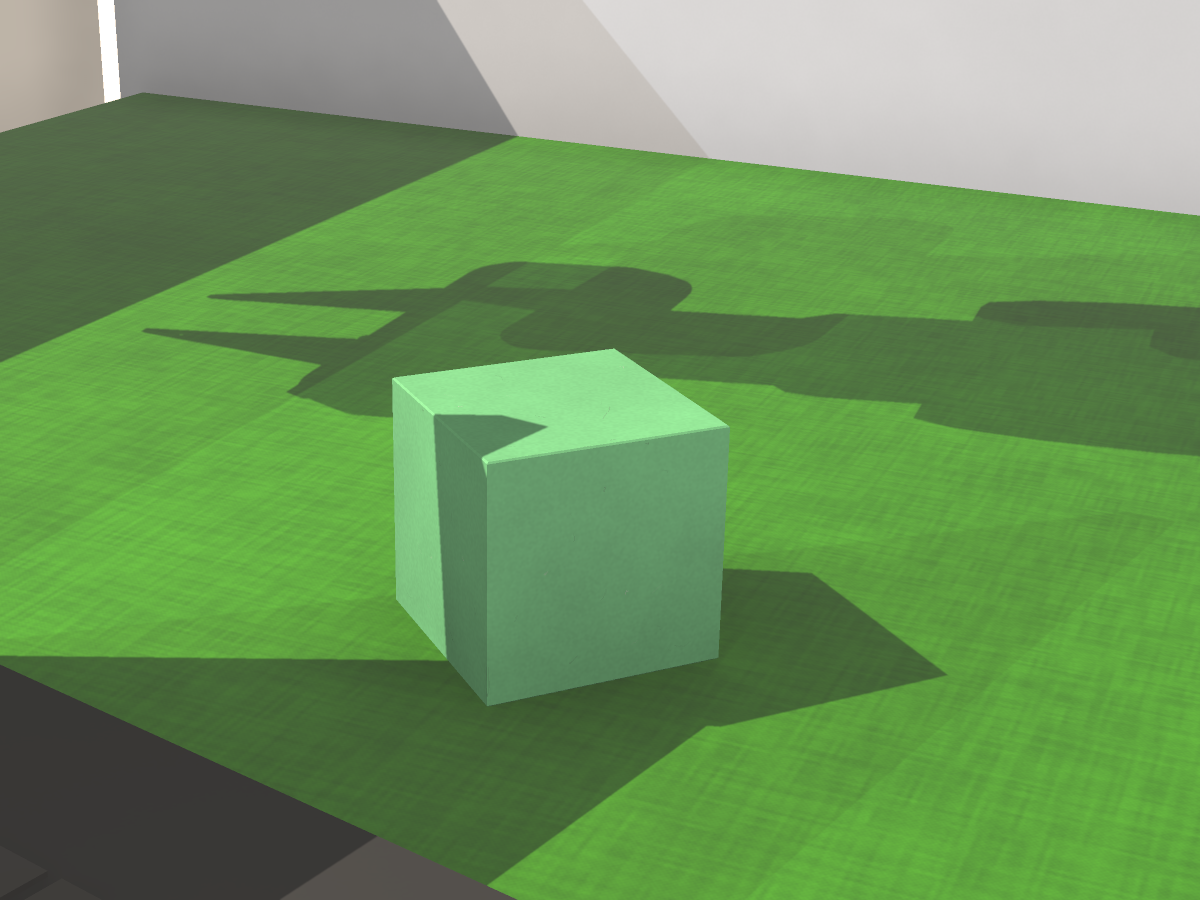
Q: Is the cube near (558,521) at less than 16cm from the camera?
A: no
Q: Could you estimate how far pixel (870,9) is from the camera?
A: around 70cm
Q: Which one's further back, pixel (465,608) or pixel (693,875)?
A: pixel (465,608)
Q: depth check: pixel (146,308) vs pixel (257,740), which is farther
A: pixel (146,308)
